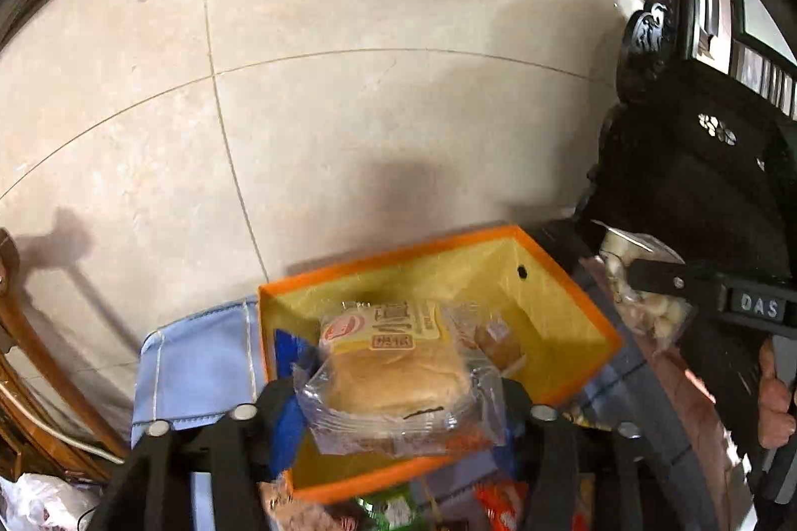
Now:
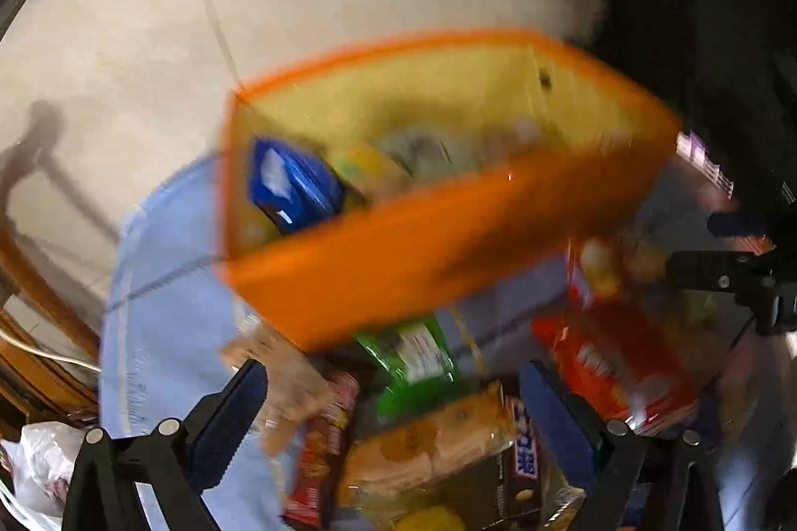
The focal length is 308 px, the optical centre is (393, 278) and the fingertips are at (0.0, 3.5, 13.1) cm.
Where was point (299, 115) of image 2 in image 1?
[313, 305]
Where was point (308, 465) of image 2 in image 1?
out of view
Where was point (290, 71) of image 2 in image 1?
[307, 276]
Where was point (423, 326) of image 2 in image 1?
[401, 497]
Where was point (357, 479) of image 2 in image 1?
out of view
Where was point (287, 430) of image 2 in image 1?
out of view
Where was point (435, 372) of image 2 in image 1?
[406, 523]
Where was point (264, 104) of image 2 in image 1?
[285, 297]
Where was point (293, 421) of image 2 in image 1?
out of view
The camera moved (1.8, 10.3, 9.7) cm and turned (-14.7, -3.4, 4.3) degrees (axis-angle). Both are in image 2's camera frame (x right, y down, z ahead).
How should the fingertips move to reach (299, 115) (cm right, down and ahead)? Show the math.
Same point in image 1: (313, 305)
Lens distortion: too large to triangulate
Depth by eye: about 25.5 cm
Right of the camera: about -8.9 cm
Down from the camera: about -15.5 cm
From the fingertips = (right, down, depth) - fingertips = (-8.9, -15.5, 25.5) - (0.0, 3.5, 13.1) = (-8.9, -19.0, 12.4) cm
Between the fingers? no
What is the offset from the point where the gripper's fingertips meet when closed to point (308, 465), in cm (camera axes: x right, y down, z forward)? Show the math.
Same point in image 1: out of view, so can't triangulate
Depth by eye: about 13.5 cm
Right of the camera: about -4.4 cm
Down from the camera: about 9.8 cm
From the fingertips = (right, down, depth) - fingertips = (-4.4, 9.8, 13.5) - (0.0, 3.5, 13.1) = (-4.4, 6.3, 0.4) cm
Between the fingers? no
